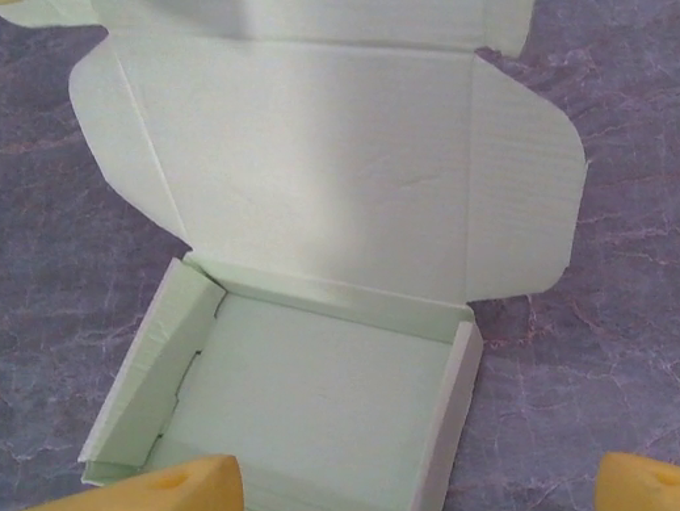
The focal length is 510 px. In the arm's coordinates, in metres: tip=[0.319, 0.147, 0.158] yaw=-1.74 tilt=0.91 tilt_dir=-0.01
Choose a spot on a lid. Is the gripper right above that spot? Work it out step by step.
Lid: at (313, 125)
Going straight down, the gripper lands at: (484, 506)
Gap right in the picture ≈ -0.045 m
Gap up in the picture ≈ 0.121 m
Picture right, in the arm's axes = (cos(yaw), sin(yaw)) = (cos(-1.74), sin(-1.74)) = (-0.168, -0.986)
Picture up, in the arm's axes = (-sin(yaw), cos(yaw)) = (0.986, -0.168)
Move = gap right × picture right + gap up × picture up = -0.045 × (-0.168, -0.986) + 0.121 × (0.986, -0.168) = (0.127, 0.024) m
New position = tip + move = (0.319, 0.147) + (0.127, 0.024) = (0.446, 0.171) m
Length of the move = √(0.127² + 0.024²) = 0.129 m
Lined up (within 0.02 m)? 0.129 ≥ 0.02, so no
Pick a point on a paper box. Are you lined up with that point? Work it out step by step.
Paper box: at (360, 183)
Going straight down, the gripper lands at: (484, 506)
Gap right in the picture ≈ -0.034 m
Gap up in the picture ≈ 0.109 m
Picture right, in the arm's axes = (cos(yaw), sin(yaw)) = (cos(-1.74), sin(-1.74)) = (-0.168, -0.986)
Picture up, in the arm's axes = (-sin(yaw), cos(yaw)) = (0.986, -0.168)
Move = gap right × picture right + gap up × picture up = -0.034 × (-0.168, -0.986) + 0.109 × (0.986, -0.168) = (0.113, 0.015) m
New position = tip + move = (0.319, 0.147) + (0.113, 0.015) = (0.432, 0.162) m
Length of the move = √(0.113² + 0.015²) = 0.114 m
Lined up (within 0.02 m)? 0.114 ≥ 0.02, so no
